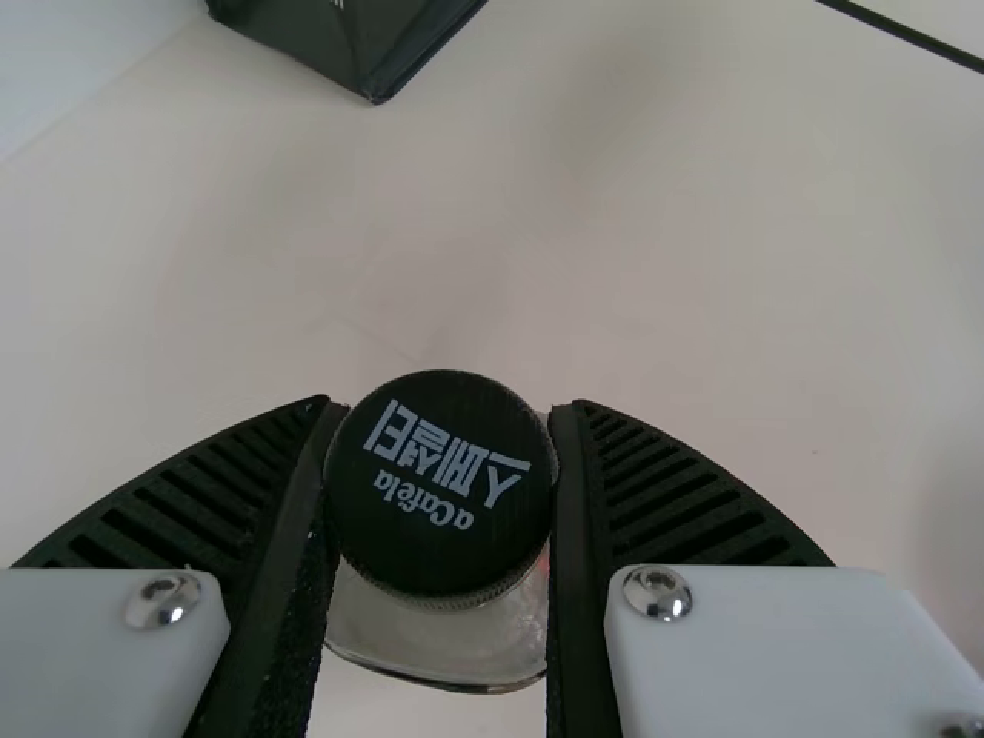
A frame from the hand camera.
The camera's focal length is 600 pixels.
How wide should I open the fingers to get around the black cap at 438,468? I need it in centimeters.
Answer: 4 centimeters
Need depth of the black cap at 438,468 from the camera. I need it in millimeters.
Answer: 98 millimeters
